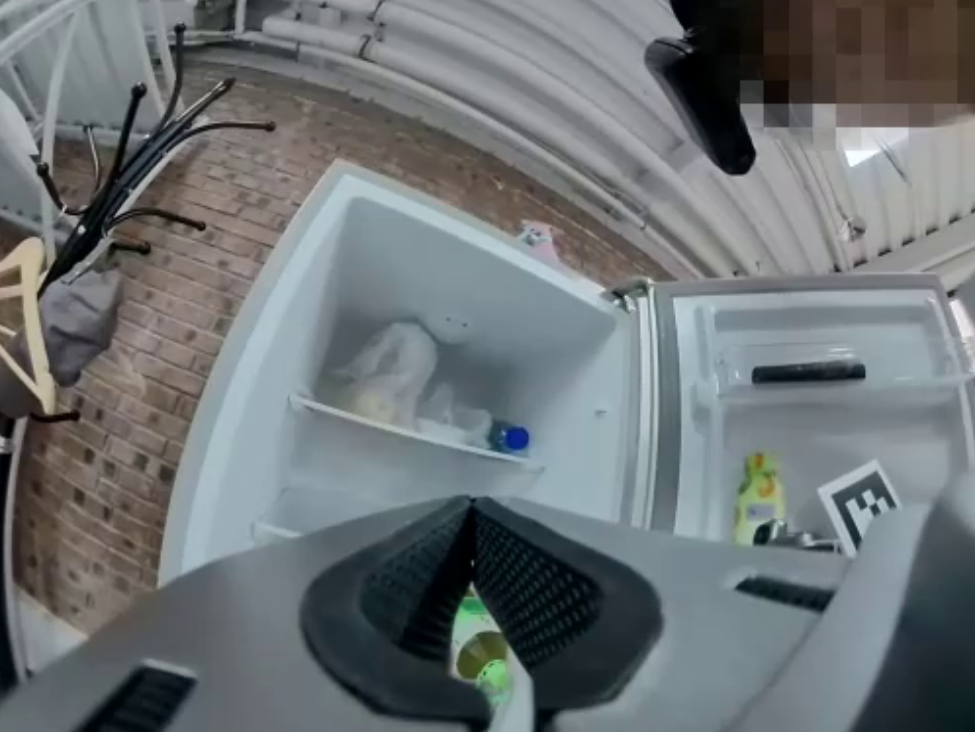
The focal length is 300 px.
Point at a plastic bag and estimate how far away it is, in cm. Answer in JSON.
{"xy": [388, 374], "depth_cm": 51.8}
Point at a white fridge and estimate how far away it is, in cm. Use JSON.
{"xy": [641, 406], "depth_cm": 35.6}
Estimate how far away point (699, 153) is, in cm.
109.9
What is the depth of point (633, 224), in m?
1.431
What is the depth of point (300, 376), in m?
0.386
